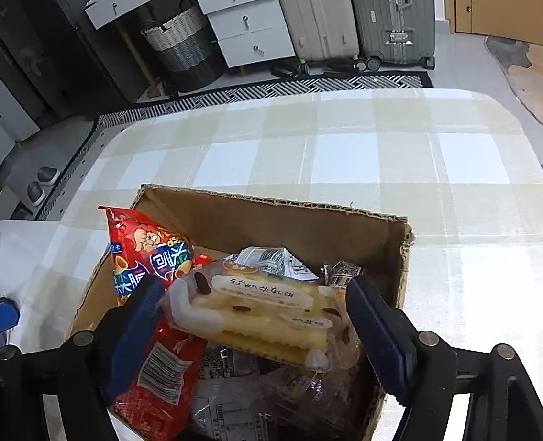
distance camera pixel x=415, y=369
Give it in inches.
2.7 inches
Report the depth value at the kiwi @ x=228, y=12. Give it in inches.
I don't see any kiwi in this image.
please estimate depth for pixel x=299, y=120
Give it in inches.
15.1 inches
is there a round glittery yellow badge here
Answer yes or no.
no
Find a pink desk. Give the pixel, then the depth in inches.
I can't see the pink desk here.
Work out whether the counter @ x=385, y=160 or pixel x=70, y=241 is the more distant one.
pixel x=70, y=241
